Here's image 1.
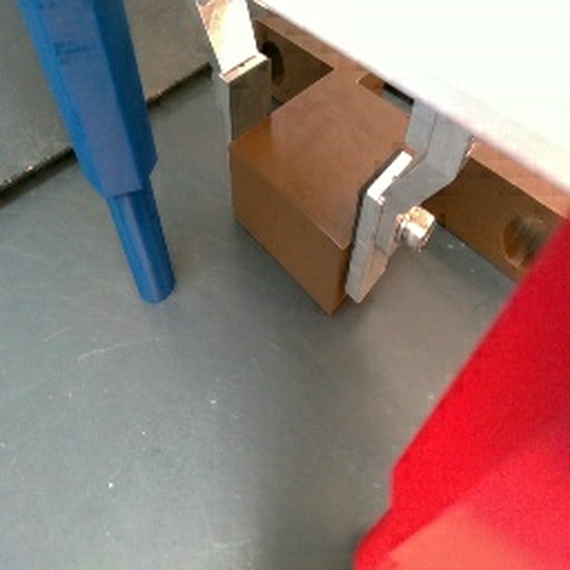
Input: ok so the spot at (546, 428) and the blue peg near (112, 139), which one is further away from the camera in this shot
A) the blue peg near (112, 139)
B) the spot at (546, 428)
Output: A
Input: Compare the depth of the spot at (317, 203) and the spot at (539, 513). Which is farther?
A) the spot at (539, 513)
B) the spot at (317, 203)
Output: B
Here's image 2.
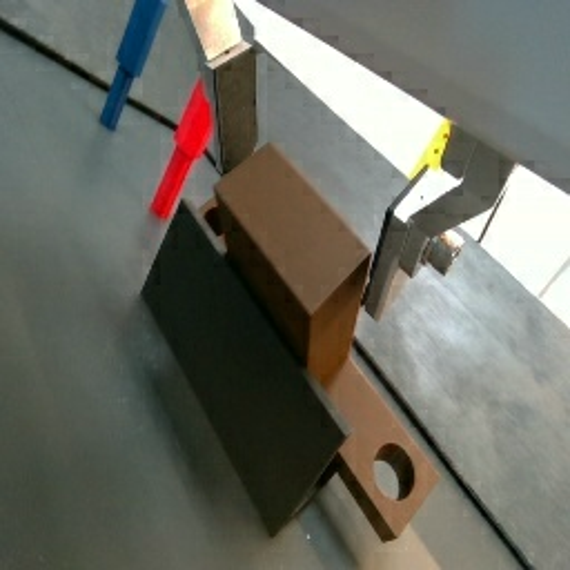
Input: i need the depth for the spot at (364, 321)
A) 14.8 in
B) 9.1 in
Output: A
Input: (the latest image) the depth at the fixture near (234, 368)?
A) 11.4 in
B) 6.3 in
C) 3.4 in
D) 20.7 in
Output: B
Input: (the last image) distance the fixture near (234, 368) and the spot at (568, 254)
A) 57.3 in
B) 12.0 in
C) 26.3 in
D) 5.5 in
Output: C
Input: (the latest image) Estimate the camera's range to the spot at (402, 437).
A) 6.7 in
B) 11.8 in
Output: A
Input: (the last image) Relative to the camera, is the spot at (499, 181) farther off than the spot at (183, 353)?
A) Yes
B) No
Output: B
